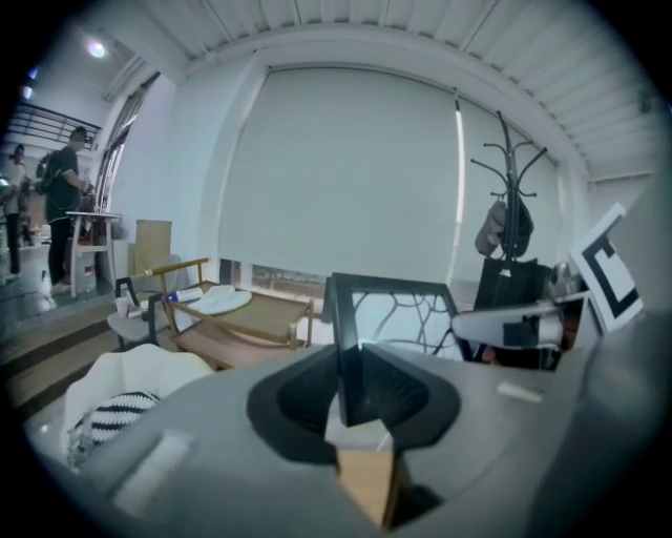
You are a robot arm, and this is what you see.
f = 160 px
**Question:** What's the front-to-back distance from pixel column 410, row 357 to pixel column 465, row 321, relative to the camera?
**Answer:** Around 71 mm.

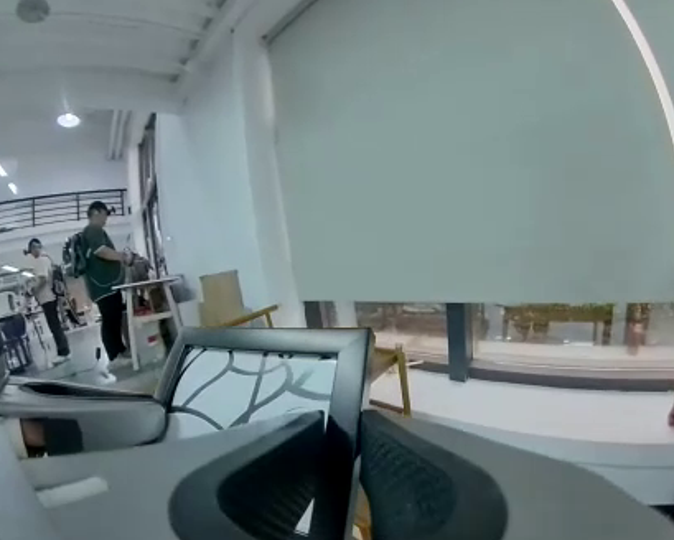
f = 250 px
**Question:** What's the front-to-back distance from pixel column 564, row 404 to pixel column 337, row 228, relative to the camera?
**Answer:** Around 577 mm.

